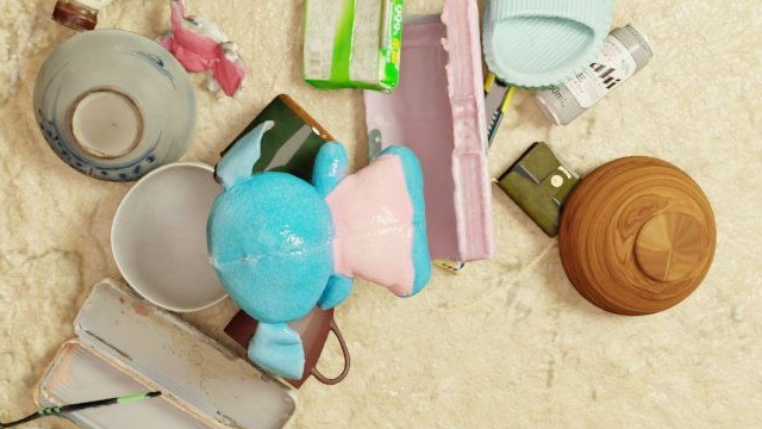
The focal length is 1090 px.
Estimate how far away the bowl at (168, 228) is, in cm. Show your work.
Edge pixels: (175, 162), (175, 312)
Physical size ≈ 13.7 cm
Apparent size = 312 - 162 = 150 px
Depth = focal length * physical size / apparent size = 1090 * 13.7 / 150 = 99.6 cm
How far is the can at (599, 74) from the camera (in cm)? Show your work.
Edge pixels: (547, 115), (644, 35)
Physical size ≈ 11.3 cm
Apparent size = sqrt((644 - 547)^2 + (115 - 35)^2) = 126 px
Depth = focal length * physical size / apparent size = 1090 * 11.3 / 126 = 97.8 cm
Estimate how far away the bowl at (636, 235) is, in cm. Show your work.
Edge pixels: (636, 155), (636, 315)
Physical size ≈ 14.1 cm
Apparent size = 315 - 155 = 160 px
Depth = focal length * physical size / apparent size = 1090 * 14.1 / 160 = 96.1 cm
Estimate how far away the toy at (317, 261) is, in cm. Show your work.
Edge pixels: (272, 123), (272, 375)
Physical size ≈ 20.9 cm
Apparent size = 375 - 123 = 252 px
Depth = focal length * physical size / apparent size = 1090 * 20.9 / 252 = 90.4 cm
